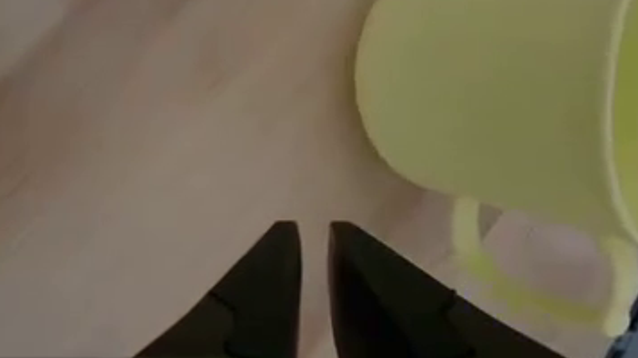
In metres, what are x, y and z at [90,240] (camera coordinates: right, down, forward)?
(-0.062, 0.017, 0.153)

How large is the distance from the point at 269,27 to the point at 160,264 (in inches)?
3.11

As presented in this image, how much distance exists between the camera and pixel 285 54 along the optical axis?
0.183 metres

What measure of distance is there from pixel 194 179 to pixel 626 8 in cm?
11.7

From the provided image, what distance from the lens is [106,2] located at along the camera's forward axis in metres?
0.145

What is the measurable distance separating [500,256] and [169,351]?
0.774 feet

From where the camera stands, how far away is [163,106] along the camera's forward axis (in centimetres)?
16.0

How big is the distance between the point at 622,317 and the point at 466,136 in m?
0.073

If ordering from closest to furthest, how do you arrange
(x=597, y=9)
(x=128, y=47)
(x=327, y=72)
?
1. (x=597, y=9)
2. (x=128, y=47)
3. (x=327, y=72)

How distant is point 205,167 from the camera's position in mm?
172

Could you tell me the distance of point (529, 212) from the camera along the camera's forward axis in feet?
0.555

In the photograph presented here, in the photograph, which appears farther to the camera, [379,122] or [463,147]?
[379,122]

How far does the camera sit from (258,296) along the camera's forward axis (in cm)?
7.4

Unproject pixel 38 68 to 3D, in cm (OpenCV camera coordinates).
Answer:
(-7.0, -2.7, 13.7)

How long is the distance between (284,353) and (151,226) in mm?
109

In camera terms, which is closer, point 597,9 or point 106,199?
point 597,9

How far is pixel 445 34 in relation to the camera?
0.165 m

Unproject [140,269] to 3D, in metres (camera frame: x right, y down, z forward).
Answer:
(-0.052, 0.026, 0.165)

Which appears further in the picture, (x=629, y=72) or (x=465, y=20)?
(x=629, y=72)

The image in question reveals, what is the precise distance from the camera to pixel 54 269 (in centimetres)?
14.9

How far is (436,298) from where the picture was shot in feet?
0.248

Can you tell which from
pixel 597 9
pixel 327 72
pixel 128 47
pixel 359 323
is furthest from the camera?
pixel 327 72
